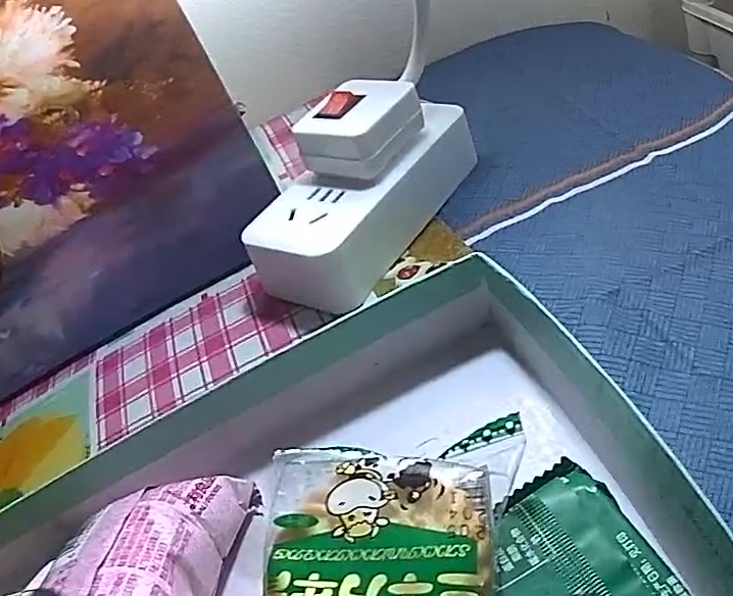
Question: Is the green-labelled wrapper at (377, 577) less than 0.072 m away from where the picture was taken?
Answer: no

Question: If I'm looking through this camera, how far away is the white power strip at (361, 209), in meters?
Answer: approx. 0.240 m

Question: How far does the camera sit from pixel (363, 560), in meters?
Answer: approx. 0.115 m

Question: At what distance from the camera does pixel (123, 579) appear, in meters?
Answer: approx. 0.127 m

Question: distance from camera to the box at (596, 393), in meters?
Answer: approx. 0.159 m

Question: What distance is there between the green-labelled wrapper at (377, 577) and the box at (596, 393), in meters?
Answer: approx. 0.082 m

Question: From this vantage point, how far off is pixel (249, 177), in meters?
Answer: approx. 0.276 m

